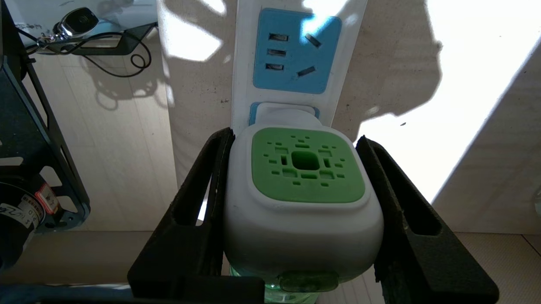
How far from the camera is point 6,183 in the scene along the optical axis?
1.024 ft

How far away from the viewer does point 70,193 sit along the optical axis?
37.3 cm

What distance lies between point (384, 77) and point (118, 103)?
1.08m

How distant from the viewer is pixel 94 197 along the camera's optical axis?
1.31 m

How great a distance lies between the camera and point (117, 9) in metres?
0.64

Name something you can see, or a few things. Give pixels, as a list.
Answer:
- free blue socket (295, 49)

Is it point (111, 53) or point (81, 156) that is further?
point (81, 156)

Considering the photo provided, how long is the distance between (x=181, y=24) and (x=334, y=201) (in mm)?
118

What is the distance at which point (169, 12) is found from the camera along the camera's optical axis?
13.7 cm

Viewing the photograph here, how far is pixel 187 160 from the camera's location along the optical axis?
0.19 metres

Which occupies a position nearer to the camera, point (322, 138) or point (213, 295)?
point (213, 295)

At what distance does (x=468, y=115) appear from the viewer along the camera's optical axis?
0.579 feet

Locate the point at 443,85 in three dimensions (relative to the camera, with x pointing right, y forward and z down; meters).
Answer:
(0.102, 0.163, -0.039)

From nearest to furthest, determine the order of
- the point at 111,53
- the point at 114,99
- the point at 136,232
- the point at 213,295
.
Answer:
the point at 213,295
the point at 111,53
the point at 114,99
the point at 136,232

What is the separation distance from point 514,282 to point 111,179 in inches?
54.10

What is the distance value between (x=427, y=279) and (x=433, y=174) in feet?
0.57

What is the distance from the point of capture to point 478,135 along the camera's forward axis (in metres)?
0.19

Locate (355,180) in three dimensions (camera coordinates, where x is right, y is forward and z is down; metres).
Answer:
(0.026, 0.084, 0.009)
